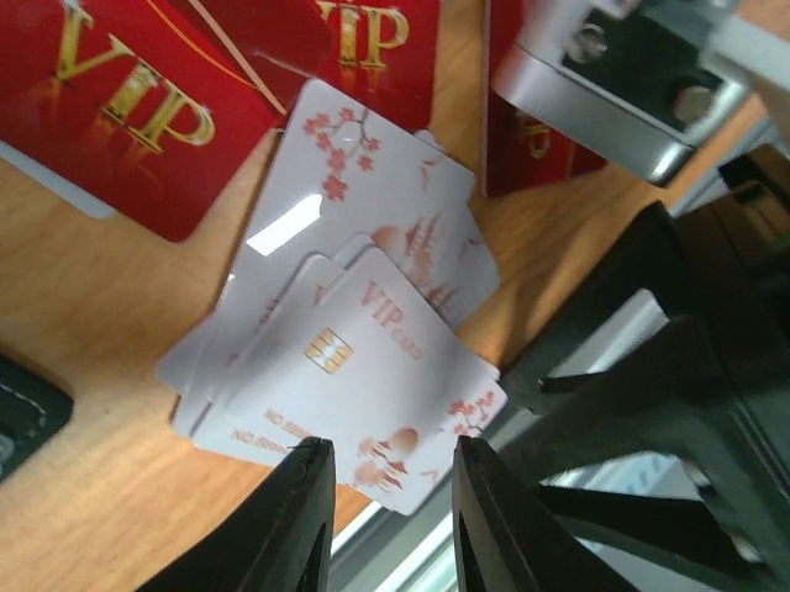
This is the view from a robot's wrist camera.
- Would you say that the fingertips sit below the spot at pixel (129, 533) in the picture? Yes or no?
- No.
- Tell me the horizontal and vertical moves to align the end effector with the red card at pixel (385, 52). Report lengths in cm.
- 0.3cm to the left and 7.3cm up, then it's aligned.
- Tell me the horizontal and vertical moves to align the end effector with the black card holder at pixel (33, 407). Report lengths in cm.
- 6.8cm to the left and 1.3cm up, then it's aligned.
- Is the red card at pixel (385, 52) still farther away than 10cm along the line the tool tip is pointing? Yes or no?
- no
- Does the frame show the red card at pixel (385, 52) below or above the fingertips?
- The red card at pixel (385, 52) appears above the fingertips in the frame.
